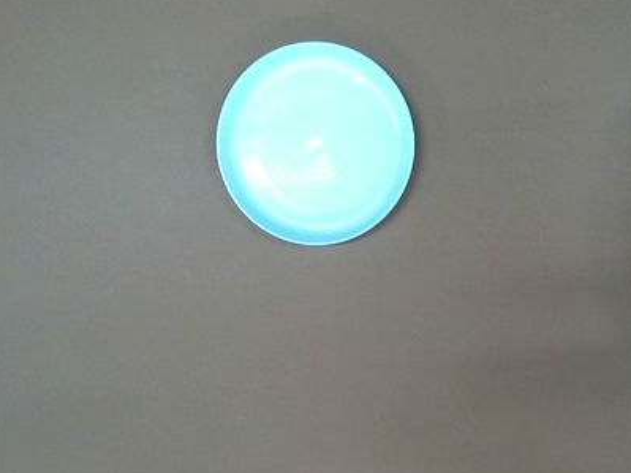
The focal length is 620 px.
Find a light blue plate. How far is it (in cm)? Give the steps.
Location: (315, 146)
Endpoints: (315, 43), (315, 244)
Span in the image = 244 - 43 = 201 px
Actual span ≈ 18.5 cm
Depth = focal length · actual span / span in the image = 620 · 18.5 / 201 = 57.1 cm
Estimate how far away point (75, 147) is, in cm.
59.1
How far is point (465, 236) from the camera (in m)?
0.596
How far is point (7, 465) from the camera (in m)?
0.638
